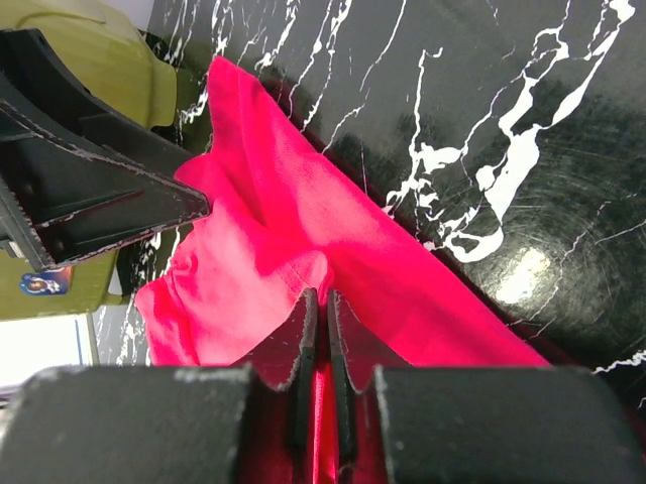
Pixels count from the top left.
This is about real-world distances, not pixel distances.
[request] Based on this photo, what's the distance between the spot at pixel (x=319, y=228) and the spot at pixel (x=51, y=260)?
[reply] Close to 12.8 centimetres.
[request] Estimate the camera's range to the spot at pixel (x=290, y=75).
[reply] That's 24.1 centimetres.
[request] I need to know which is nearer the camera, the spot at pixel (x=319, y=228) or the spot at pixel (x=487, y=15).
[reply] The spot at pixel (x=487, y=15) is nearer.
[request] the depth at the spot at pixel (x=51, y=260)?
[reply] Around 18.6 centimetres.
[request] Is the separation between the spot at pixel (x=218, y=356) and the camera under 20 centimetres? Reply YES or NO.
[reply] NO
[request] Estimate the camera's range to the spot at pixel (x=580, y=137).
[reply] I'd estimate 11.8 centimetres.
